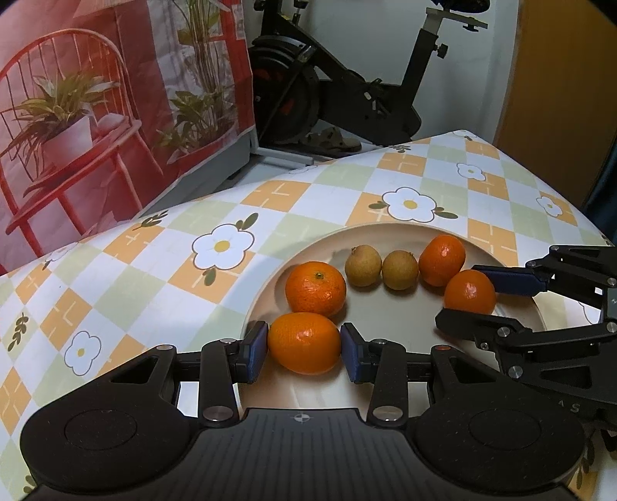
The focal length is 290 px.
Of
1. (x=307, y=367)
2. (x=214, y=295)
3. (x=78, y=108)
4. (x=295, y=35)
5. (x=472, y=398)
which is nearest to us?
(x=472, y=398)

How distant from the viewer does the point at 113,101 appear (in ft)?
1.73

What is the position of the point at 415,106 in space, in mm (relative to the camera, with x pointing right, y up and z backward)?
(498, 678, -1070)

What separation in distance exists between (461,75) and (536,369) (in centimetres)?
123.5

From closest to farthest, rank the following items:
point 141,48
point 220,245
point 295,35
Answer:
point 220,245 → point 141,48 → point 295,35

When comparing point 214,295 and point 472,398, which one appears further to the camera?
point 214,295

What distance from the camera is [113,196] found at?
25.23 inches

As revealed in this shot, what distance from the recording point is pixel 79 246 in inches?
10.47

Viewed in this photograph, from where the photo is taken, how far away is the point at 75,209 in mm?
544

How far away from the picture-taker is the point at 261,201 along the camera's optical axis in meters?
0.28

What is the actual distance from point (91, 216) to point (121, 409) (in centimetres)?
75.4

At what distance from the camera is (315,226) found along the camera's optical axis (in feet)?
0.82

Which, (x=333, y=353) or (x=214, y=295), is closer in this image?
(x=333, y=353)

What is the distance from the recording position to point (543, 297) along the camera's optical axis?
0.589ft

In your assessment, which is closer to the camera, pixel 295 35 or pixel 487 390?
pixel 487 390

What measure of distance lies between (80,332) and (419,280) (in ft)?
0.92

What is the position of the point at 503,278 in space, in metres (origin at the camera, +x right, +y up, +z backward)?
(0.132, -0.012, -0.156)

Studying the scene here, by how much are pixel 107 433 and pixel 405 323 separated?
0.17 metres

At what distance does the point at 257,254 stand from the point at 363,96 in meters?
0.79

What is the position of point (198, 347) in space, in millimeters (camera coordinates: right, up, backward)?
(-70, -59, -181)

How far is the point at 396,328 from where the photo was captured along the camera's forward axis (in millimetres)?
177

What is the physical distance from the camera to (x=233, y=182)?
113.6 cm

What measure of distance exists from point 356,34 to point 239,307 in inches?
49.38
